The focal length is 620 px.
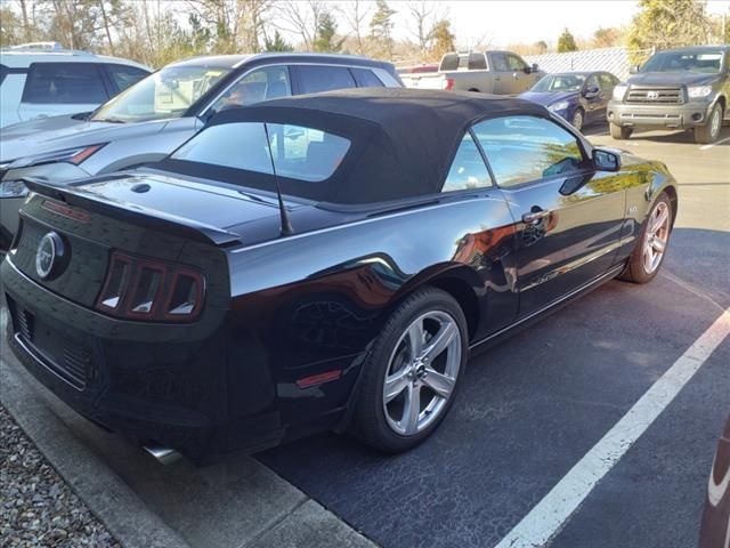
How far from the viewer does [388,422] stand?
270 cm

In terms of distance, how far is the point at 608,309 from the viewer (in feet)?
14.7

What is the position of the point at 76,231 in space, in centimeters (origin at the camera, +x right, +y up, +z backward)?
(-115, 17, -247)

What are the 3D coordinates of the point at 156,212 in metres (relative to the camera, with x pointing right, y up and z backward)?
(-0.77, 0.23, -2.29)

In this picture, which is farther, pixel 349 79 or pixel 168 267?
pixel 349 79

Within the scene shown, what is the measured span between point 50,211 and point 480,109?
2220 mm

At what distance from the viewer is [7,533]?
7.68 ft

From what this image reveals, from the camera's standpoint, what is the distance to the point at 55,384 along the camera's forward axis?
2488 mm

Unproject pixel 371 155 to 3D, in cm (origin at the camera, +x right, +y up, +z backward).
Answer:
(3, 54, -284)

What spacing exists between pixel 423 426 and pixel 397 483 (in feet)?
1.08

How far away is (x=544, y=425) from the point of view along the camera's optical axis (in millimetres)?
3064

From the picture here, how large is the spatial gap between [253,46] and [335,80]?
15.2 metres

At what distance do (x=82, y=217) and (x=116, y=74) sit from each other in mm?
6103

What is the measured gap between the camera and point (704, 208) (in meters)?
7.24

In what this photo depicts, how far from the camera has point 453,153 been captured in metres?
3.13

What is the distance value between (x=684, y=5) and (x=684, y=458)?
75.5 ft

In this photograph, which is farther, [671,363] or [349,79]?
[349,79]

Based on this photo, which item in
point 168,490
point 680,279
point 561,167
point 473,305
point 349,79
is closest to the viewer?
point 168,490

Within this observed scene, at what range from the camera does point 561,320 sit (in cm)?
433

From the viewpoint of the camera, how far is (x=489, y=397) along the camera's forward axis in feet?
11.0

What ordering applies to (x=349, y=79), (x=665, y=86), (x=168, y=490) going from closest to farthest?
(x=168, y=490), (x=349, y=79), (x=665, y=86)

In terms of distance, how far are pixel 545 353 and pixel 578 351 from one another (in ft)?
0.70
